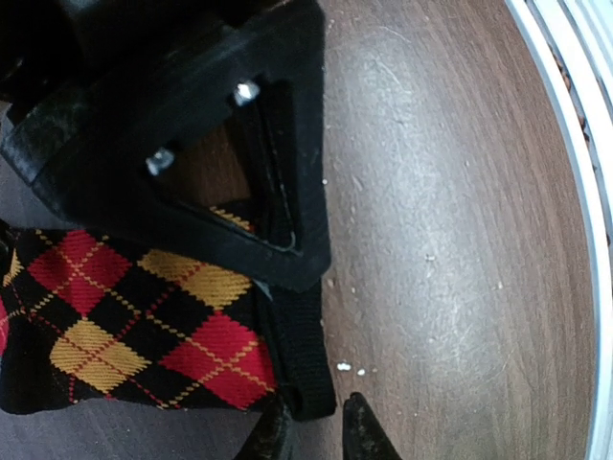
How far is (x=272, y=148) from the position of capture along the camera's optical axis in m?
0.082

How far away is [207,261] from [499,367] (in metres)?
0.122

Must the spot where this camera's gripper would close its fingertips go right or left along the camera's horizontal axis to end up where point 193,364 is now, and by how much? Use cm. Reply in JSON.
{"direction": "left", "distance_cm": 4.6}

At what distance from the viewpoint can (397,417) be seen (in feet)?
0.375

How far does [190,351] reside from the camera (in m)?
0.108

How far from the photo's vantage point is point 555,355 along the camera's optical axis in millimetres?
115

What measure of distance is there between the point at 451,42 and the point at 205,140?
0.369ft

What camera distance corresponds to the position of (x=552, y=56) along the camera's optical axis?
0.376 ft

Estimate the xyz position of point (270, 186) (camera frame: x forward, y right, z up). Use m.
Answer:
(0.094, -0.013, 0.016)

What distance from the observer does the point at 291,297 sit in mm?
105

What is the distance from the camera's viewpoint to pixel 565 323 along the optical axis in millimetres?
115

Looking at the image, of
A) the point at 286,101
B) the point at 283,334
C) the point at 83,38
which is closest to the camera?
the point at 83,38

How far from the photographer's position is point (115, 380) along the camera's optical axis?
0.358ft

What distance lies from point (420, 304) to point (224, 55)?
10.3 centimetres

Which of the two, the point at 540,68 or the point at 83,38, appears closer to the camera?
the point at 83,38

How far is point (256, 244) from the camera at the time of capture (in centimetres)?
8.1

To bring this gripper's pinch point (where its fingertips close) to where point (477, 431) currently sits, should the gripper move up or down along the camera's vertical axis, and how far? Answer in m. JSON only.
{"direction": "down", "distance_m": 0.033}

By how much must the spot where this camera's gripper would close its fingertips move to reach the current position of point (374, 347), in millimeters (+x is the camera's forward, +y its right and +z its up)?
(21, 21, 13)

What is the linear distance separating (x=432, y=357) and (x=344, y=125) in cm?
9.5

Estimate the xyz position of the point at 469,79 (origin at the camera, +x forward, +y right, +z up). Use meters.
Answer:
(0.115, 0.066, 0.068)

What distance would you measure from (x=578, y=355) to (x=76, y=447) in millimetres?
260

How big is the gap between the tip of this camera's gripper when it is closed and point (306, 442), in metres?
0.037

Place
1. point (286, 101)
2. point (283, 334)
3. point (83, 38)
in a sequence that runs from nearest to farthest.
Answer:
point (83, 38), point (286, 101), point (283, 334)

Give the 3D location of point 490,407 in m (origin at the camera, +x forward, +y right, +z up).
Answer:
(0.114, 0.078, -0.074)

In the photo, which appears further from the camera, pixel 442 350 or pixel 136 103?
pixel 442 350

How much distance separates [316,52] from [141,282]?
98mm
